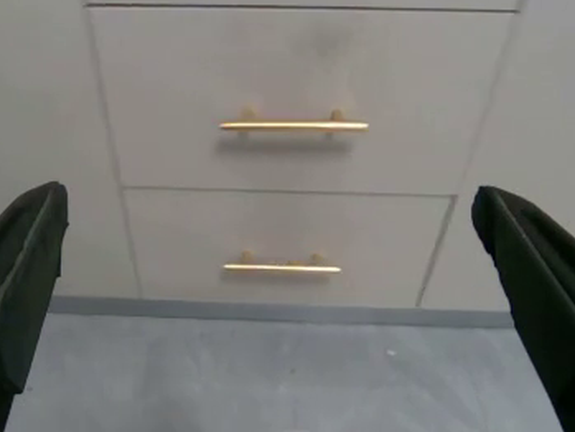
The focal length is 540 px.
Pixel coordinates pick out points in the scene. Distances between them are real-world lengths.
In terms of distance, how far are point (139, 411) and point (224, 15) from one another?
0.558 meters

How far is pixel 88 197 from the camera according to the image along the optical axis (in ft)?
2.134

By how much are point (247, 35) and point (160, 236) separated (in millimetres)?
295

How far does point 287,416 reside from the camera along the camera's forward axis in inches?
30.31

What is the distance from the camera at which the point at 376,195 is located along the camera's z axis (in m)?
0.652

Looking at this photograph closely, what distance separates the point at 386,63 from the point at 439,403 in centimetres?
51.3

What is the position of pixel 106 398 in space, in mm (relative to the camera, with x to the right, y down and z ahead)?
(-265, 267, 771)

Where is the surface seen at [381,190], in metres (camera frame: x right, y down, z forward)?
(0.109, -0.030, 0.646)

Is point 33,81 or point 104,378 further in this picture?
point 104,378

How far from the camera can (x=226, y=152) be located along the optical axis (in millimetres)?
605

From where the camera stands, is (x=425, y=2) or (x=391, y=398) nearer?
(x=425, y=2)

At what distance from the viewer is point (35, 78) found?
21.31 inches

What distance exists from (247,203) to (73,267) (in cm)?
28.2

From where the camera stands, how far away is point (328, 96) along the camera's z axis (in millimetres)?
562

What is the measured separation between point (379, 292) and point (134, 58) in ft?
1.490

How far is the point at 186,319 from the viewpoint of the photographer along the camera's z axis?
34.66 inches

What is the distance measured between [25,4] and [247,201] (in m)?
0.317

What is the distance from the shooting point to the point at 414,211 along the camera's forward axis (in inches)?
26.42

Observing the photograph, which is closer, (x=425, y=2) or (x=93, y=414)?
(x=425, y=2)

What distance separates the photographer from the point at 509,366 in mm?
864

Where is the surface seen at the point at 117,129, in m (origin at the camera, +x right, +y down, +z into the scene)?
(-0.187, -0.096, 0.582)
